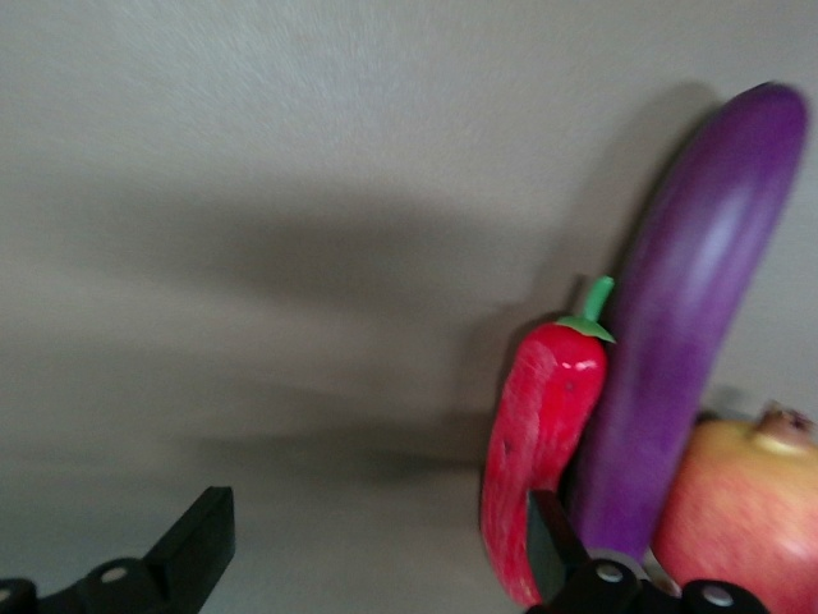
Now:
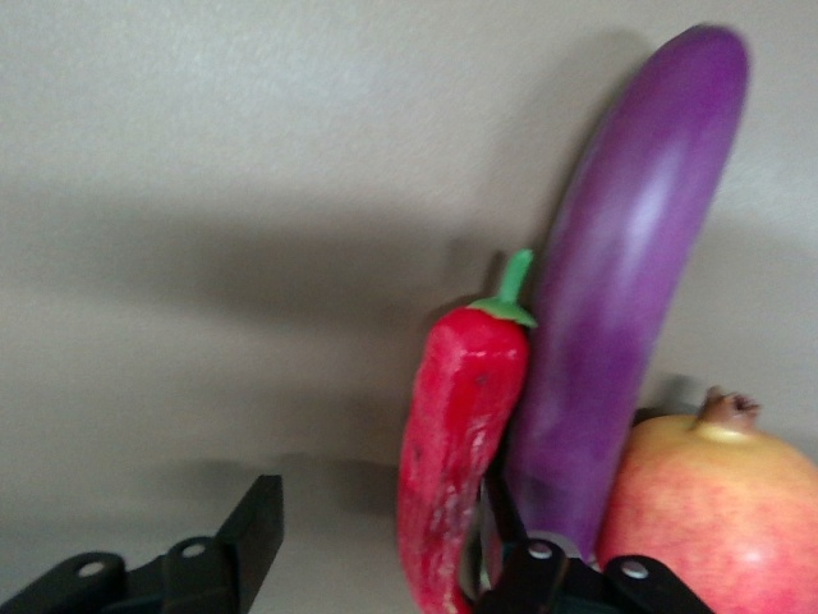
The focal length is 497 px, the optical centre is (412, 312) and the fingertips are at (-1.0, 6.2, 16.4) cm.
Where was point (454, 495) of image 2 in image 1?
[540, 482]
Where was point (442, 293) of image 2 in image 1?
[529, 310]
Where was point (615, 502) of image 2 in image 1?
[675, 495]
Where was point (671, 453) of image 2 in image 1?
[730, 460]
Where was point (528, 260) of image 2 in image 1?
[610, 285]
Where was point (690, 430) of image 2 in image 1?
[747, 439]
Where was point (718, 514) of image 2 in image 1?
[771, 518]
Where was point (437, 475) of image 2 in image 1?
[528, 466]
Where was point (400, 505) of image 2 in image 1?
[488, 490]
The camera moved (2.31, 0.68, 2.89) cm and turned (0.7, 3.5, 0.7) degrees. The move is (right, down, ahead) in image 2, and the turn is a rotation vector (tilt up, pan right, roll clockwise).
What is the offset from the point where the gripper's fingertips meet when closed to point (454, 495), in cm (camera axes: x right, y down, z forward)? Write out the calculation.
Same point in image 1: (540, 482)
Lens distortion: small
With the camera's turn undone = (540, 482) rotated by (-0.7, -3.5, -0.7) degrees = (511, 485)
Disparity in x = 511 - 454 = 57 px
Pixels from centre = 511 - 412 = 99 px
Depth = (focal length × move right - pixels from centre × move ahead) / disparity = (497 × 2.31 - 99 × 2.89) / 57 = (1148.07 - 286.11) / 57 = 861.96 / 57 = 15.1 cm
Right of the camera = (x - centre x) × depth / focal length = (454 - 412) × 15.1 / 497 = 1.3 cm
Down from the camera = (y - centre y) × depth / focal length = (495 - 312) × 15.1 / 497 = 5.6 cm
Offset = (right, down, depth) - fingertips = (1.3, 5.6, 15.1) - (-1.0, 6.2, 16.4) = (2.3, -0.6, -1.3) cm
Between the fingers? maybe
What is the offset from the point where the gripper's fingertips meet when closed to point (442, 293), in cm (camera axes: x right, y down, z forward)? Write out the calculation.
Same point in image 1: (529, 310)
Lens distortion: small
With the camera's turn undone = (529, 310) rotated by (-0.7, -3.5, -0.7) degrees = (497, 315)
Disparity in x = 497 - 442 = 55 px
Pixels from centre = 497 - 412 = 85 px
Depth = (focal length × move right - pixels from centre × move ahead) / disparity = (497 × 2.31 - 85 × 2.89) / 55 = (1148.07 - 245.65) / 55 = 902.42 / 55 = 16.4 cm
Right of the camera = (x - centre x) × depth / focal length = (442 - 412) × 16.4 / 497 = 1.0 cm
Down from the camera = (y - centre y) × depth / focal length = (293 - 312) × 16.4 / 497 = -0.6 cm
Offset = (right, down, depth) - fingertips = (1.0, -0.6, 16.4) - (-1.0, 6.2, 16.4) = (2.0, -6.8, 0.0) cm
Between the fingers? no
